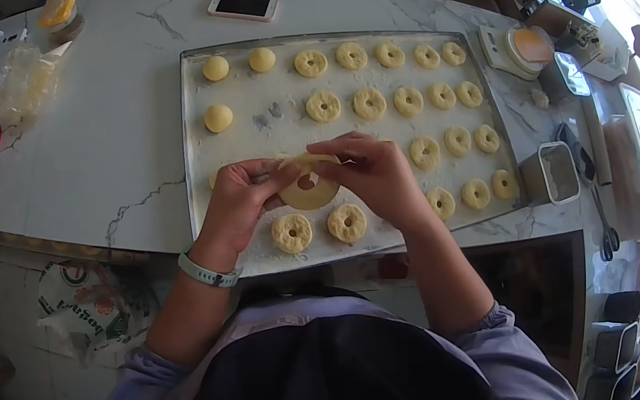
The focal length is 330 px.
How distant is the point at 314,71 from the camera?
21.75 inches

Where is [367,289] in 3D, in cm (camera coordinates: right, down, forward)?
(20.5, 37.9, 133.1)

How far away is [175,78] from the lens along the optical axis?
523mm

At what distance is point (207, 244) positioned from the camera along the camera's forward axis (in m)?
0.308

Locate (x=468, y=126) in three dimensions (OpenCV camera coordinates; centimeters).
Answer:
(29.3, -13.7, 57.6)

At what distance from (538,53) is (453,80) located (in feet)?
1.065

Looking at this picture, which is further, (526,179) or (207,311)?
(526,179)

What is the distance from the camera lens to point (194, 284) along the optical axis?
0.312 m

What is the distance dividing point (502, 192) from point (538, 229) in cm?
13.9

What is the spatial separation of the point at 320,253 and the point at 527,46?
0.711 m

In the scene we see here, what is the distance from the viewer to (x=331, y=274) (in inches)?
50.59

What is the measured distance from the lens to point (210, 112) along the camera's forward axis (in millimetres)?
490

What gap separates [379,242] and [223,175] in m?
0.286

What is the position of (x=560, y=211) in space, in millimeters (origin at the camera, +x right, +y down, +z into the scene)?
(546, 39, 585)

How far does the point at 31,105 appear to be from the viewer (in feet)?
1.388

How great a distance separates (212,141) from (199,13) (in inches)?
11.56

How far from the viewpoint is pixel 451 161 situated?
56.3cm

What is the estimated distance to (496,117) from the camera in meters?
0.597

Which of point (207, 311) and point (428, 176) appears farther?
point (428, 176)

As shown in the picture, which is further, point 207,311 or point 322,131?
point 322,131

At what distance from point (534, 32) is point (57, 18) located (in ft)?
3.757
